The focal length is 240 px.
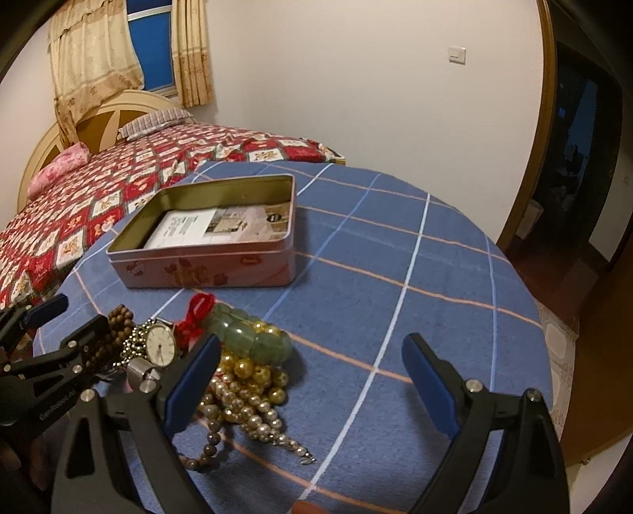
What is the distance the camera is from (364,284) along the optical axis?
8.33 inches

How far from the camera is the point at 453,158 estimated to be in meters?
0.972

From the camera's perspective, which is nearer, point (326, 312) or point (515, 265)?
point (326, 312)

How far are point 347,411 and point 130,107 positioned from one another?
2.396 metres

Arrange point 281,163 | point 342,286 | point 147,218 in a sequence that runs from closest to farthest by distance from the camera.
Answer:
point 342,286
point 147,218
point 281,163

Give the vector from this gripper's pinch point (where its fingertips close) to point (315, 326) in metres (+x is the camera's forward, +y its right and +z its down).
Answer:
(0.052, 0.004, 0.007)

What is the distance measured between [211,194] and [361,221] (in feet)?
0.671

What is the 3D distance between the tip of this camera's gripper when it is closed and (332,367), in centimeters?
4.2

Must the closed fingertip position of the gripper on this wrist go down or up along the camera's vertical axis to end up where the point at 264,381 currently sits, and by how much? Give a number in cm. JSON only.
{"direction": "down", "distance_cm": 2.7}

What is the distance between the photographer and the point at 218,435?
0.106m

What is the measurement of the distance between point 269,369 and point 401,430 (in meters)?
0.091

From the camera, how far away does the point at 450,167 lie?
3.325ft

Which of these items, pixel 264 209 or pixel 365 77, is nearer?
pixel 264 209

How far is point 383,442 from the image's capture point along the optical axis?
11.3 centimetres

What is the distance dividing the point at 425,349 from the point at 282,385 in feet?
0.295

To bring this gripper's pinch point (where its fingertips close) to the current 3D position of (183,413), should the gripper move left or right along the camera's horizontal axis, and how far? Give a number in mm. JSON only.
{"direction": "left", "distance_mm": 46}

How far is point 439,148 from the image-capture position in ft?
3.296

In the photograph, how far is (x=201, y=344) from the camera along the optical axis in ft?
0.309

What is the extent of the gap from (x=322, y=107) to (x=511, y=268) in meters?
1.683

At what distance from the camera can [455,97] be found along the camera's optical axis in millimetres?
773

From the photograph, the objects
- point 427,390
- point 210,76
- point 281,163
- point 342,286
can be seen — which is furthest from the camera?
point 210,76

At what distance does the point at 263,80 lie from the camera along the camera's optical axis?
5.542 ft

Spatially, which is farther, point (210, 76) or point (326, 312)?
point (210, 76)

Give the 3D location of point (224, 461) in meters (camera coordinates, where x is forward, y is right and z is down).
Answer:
(0.104, -0.050, 0.114)

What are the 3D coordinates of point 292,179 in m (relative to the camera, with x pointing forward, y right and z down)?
(0.290, -0.021, -0.113)

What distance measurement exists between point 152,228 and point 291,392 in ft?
0.897

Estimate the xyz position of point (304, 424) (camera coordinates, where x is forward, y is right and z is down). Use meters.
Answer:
(0.126, -0.003, 0.094)
